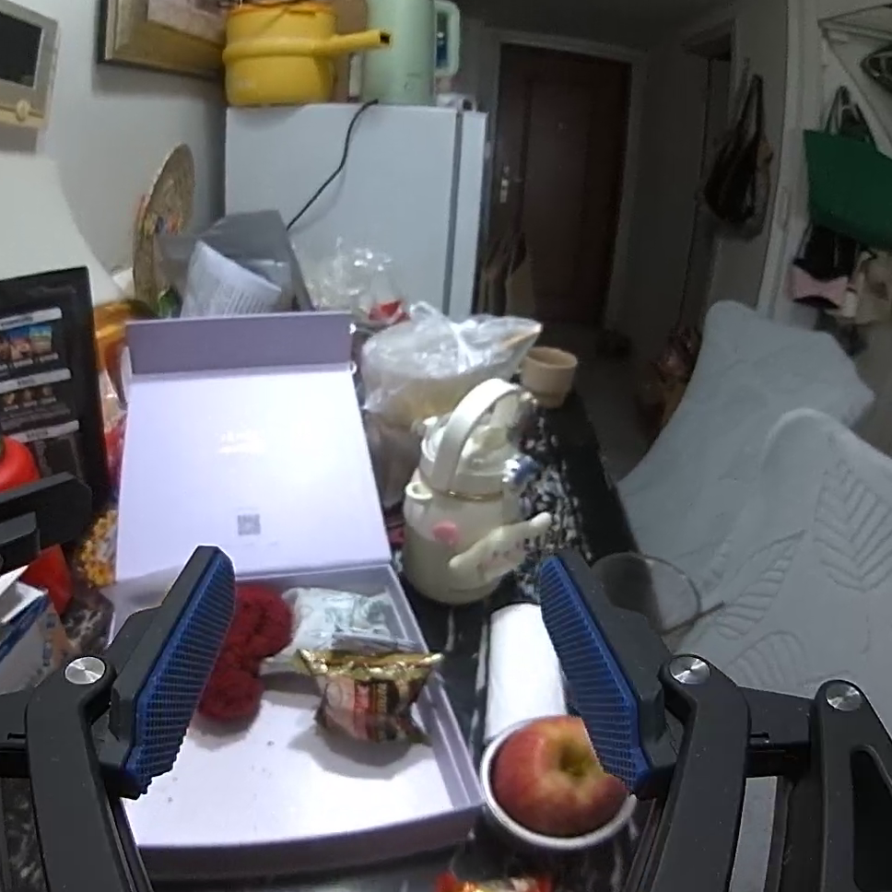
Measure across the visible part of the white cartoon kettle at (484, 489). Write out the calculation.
Real span ≈ 10.0 cm
Edges: (405, 503), (528, 482)
Span in the image = √((528 - 405)² + (503 - 482)²) = 125 px
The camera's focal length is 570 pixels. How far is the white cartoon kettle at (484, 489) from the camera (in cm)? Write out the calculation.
Depth = focal length · real span / span in the image = 570 · 10.0 / 125 = 45.6 cm
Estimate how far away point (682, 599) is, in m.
0.343
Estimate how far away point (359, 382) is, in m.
0.569
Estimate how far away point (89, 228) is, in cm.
75.1
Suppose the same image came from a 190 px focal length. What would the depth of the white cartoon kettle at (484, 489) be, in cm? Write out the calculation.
Depth = focal length · real span / span in the image = 190 · 10.0 / 125 = 15.2 cm
